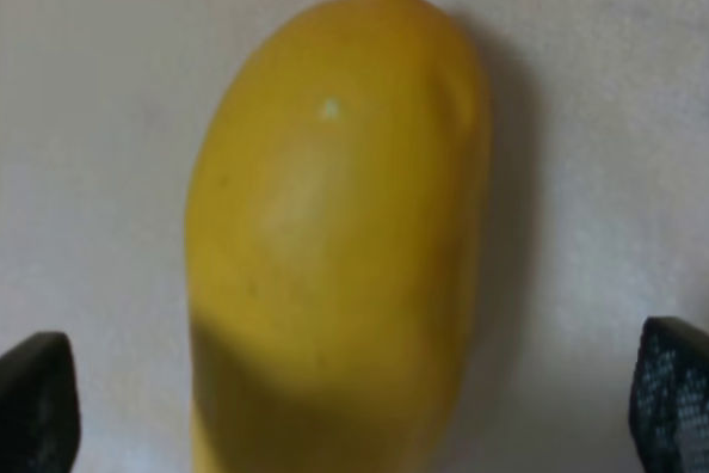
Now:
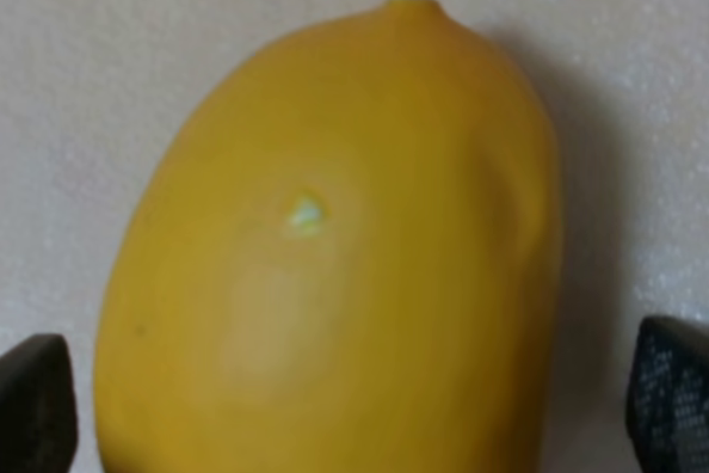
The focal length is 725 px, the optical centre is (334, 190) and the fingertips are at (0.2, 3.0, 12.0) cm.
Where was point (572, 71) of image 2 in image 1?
[503, 40]
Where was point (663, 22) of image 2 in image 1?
[562, 7]
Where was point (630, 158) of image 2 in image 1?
[542, 101]
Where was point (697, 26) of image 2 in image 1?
[586, 11]
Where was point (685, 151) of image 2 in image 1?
[579, 96]
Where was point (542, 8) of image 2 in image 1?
out of view
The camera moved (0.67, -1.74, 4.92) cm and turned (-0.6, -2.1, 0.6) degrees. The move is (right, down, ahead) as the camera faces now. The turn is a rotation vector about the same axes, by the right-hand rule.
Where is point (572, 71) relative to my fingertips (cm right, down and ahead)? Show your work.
Same point in image 1: (503, 40)
Lens distortion: small
Corrected for the turn = (503, 40) rotated by (0.6, 2.1, -0.6) degrees = (530, 29)
Shift in x = 530 - 572 = -42 px
Pixels from centre = 530 - 334 = 196 px
Depth = (focal length * move right - pixels from centre * move ahead) / shift = (725 * 0.67 - 196 * 4.92) / (-42) = (485.75 - 964.32) / (-42) = -478.57 / (-42) = 11.4 cm
Right of the camera = (x - centre x) * depth / focal length = (572 - 334) * 11.4 / 725 = 3.7 cm
Down from the camera = (y - centre y) * depth / focal length = (71 - 190) * 11.4 / 725 = -1.9 cm
From the fingertips = (right, down, depth) - fingertips = (3.7, -1.9, 11.4) - (0.2, 3.0, 12.0) = (3.5, -4.9, -0.6) cm
If I closed now, would that point be between the fingertips? no
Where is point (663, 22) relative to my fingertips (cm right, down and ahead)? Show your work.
Same point in image 1: (562, 7)
Lens distortion: small
Corrected for the turn = (562, 7) rotated by (0.6, 2.1, -0.6) degrees = (590, -6)
Shift in x = 590 - 663 = -73 px
Pixels from centre = 590 - 334 = 256 px
Depth = (focal length * move right - pixels from centre * move ahead) / shift = (725 * 0.67 - 256 * 4.92) / (-73) = (485.75 - 1259.52) / (-73) = -773.77 / (-73) = 10.6 cm
Right of the camera = (x - centre x) * depth / focal length = (663 - 334) * 10.6 / 725 = 4.8 cm
Down from the camera = (y - centre y) * depth / focal length = (22 - 190) * 10.6 / 725 = -2.5 cm
From the fingertips = (right, down, depth) - fingertips = (4.8, -2.5, 10.6) - (0.2, 3.0, 12.0) = (4.6, -5.5, -1.4) cm
If I closed now, would that point be between the fingertips? no
